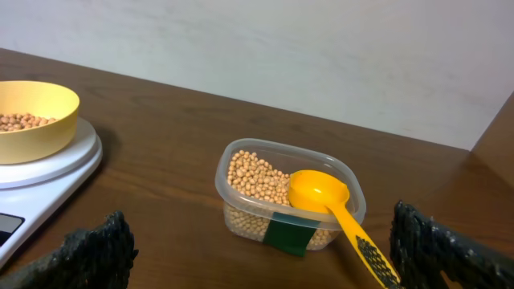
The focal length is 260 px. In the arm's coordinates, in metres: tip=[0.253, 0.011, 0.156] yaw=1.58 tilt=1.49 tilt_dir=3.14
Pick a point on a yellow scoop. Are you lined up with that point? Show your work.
Yellow scoop: at (320, 193)
Where the gripper would land if lowered vertically: below the picture
Error right in the picture: about 0.091 m
Error up in the picture: about 0.159 m
Picture right, in the arm's axes = (cos(yaw), sin(yaw)) = (cos(1.58), sin(1.58)) = (-0.009, 1.000)
Picture up, in the arm's axes = (-sin(yaw), cos(yaw)) = (-1.000, -0.009)
Move = error right * picture right + error up * picture up = 0.091 * (-0.009, 1.000) + 0.159 * (-1.000, -0.009) = (-0.160, 0.090) m
Goal = tip + move = (0.253, 0.011) + (-0.160, 0.090) = (0.093, 0.101) m
Distance to move = sqrt((-0.160)^2 + 0.090^2) = 0.184 m
Lined up (within 0.02 m)? 0.184 >= 0.02, so no
